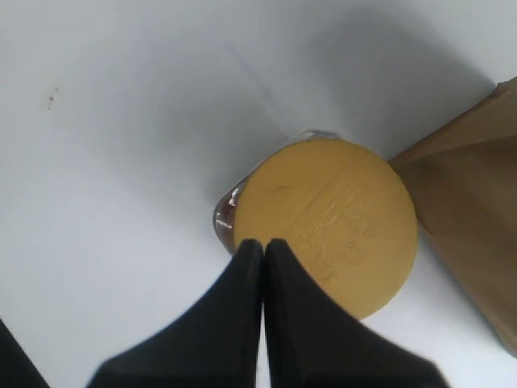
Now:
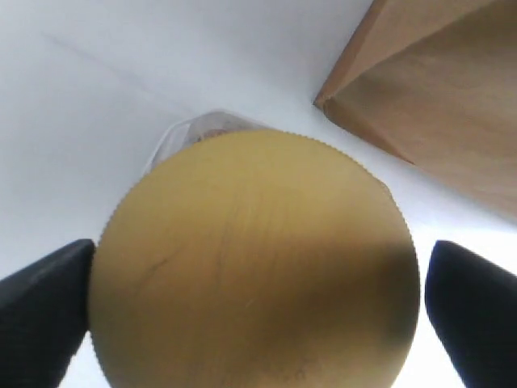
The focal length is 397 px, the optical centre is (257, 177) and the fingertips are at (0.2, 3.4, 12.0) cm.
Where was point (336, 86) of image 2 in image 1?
[403, 160]
